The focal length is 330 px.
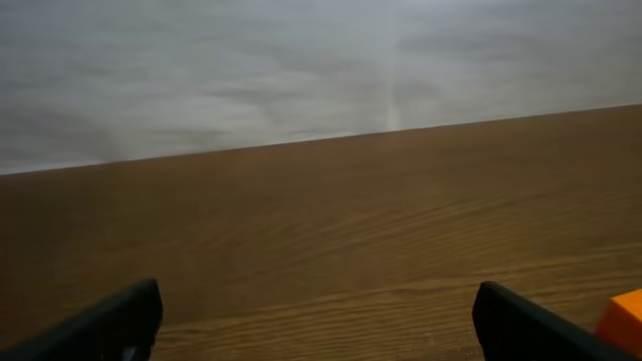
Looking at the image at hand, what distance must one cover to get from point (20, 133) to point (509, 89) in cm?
92.4

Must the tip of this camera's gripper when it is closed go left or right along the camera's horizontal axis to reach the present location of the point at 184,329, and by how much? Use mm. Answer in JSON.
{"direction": "left", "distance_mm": 116}

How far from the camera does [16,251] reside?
0.40m

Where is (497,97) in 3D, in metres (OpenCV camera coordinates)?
(0.378, -0.172, 0.666)

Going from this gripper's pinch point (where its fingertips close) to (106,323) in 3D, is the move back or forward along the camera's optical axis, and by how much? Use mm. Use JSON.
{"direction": "back", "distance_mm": 22}

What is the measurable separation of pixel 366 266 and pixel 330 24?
1.367 ft

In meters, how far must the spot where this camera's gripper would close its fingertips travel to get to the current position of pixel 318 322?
0.21

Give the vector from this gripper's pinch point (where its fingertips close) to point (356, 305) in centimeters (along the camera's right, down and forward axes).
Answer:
(4.0, 8.0, 20.5)

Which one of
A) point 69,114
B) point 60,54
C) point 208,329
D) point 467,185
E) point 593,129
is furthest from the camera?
point 593,129

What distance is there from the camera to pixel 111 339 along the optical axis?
7.7cm

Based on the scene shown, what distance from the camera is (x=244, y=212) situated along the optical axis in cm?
44.3

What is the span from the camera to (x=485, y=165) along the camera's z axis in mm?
520

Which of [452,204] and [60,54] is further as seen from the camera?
[60,54]

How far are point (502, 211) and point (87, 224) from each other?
0.55 metres

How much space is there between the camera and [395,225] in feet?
1.31

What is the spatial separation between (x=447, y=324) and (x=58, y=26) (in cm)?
66.5

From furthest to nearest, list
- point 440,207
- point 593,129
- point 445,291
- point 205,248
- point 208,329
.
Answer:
point 593,129 > point 440,207 > point 205,248 > point 445,291 > point 208,329

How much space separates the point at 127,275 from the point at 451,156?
1.646 feet

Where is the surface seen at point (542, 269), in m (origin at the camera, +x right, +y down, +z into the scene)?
(0.230, 0.089, 0.325)

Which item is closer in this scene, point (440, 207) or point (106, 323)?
point (106, 323)

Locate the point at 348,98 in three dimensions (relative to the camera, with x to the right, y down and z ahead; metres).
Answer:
(0.067, -0.158, 0.622)

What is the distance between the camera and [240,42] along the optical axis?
1.796 ft

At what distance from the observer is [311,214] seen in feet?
1.42

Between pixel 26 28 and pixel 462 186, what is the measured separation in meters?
0.70

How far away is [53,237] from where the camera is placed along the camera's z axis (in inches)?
16.52

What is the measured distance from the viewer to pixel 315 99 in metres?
0.61
